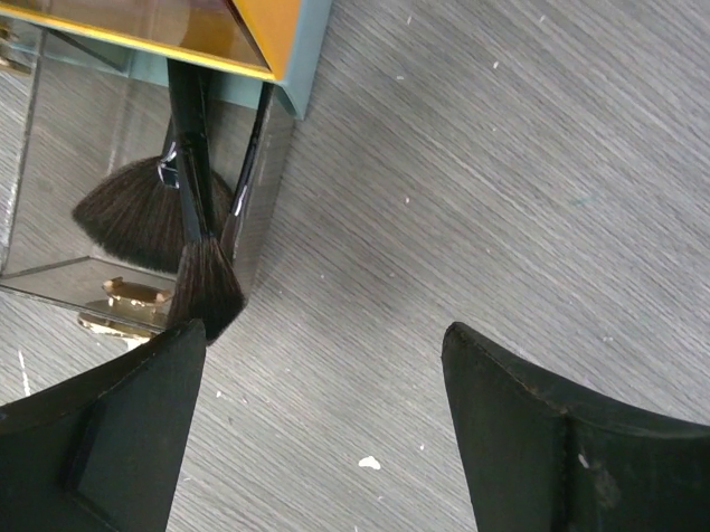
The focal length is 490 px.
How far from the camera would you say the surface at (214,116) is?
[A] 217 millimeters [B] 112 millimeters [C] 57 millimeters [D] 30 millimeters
A
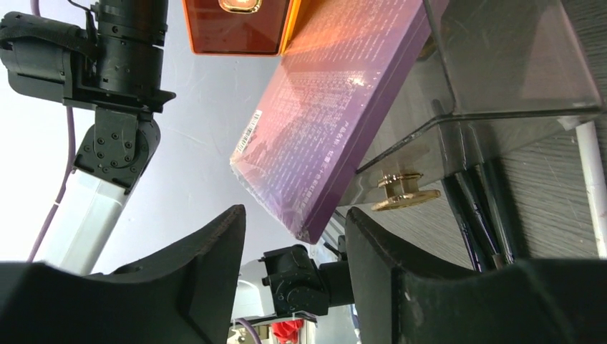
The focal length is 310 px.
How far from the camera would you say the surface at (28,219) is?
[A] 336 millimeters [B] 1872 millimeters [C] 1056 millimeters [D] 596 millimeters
D
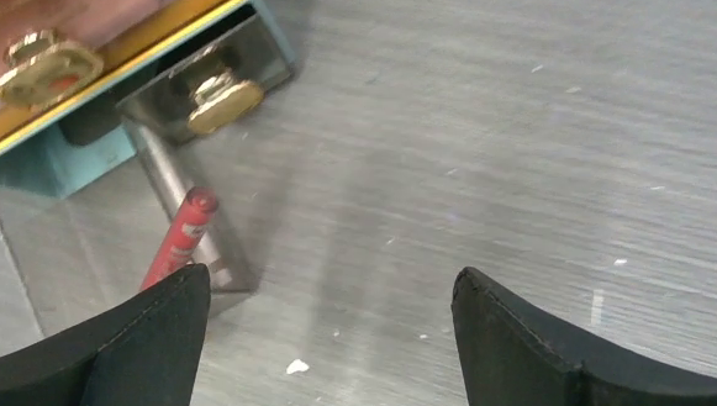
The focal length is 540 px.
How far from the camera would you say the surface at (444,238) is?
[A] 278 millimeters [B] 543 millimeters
A
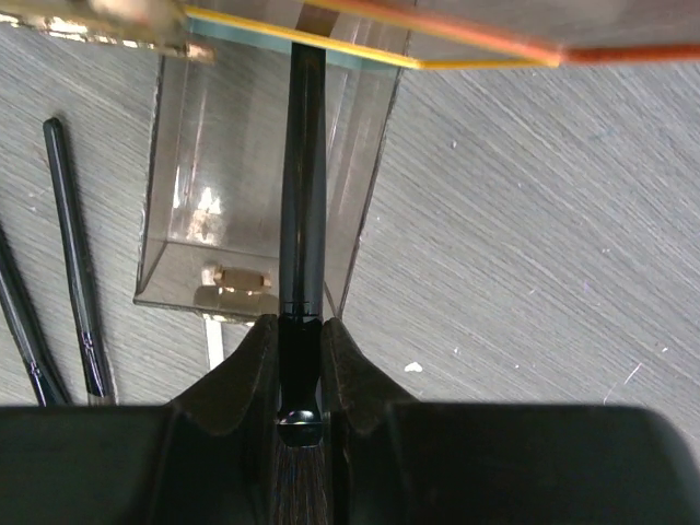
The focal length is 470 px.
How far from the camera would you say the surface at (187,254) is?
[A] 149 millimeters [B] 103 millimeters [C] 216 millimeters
C
